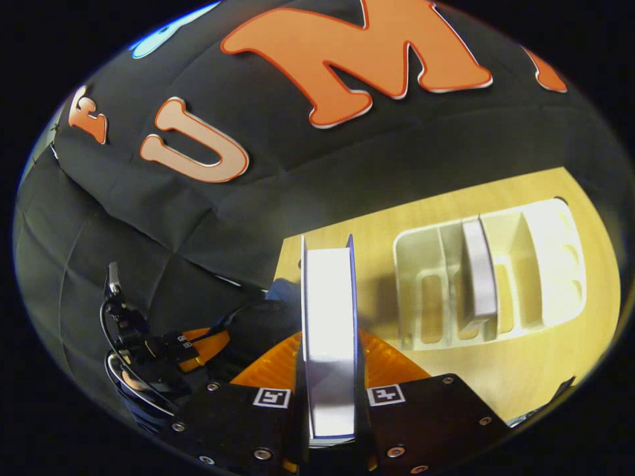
Can you tell if pixel (373, 215) is closer to the camera than pixel (260, 281)? Reply YES or NO.
YES.
Compute the depth of pixel (335, 118) in camera coordinates. Give it in mm. No need to be exact. Tell me briefly.
Roughly 339 millimeters.
Work out whether pixel (358, 122) or pixel (458, 268) is the more distant one. Answer in a sentence.
It would be pixel (458, 268).
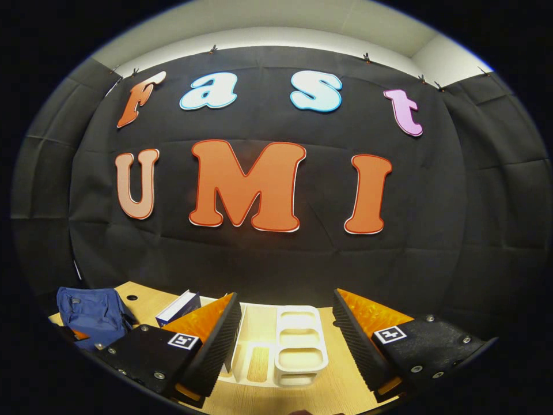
Can you tell if the blue-covered book located at (179, 306) is closer to the camera than pixel (314, 225)? Reply YES or NO.
YES.
Compute the depth of the bookshelf located at (284, 346) in camera coordinates. Give it in mm. No need to be exact. Tell me briefly.
Roughly 281 millimeters.
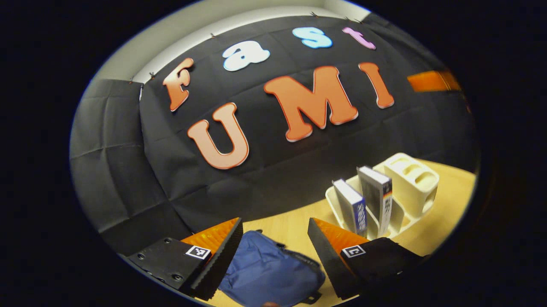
Can you tell if pixel (197, 153) is closer to the camera than pixel (330, 140)? Reply YES or NO.
NO.
Compute the depth of pixel (325, 185) in camera coordinates. Give it in mm. No need to be exact. Tell me briefly.
Roughly 652 millimeters.
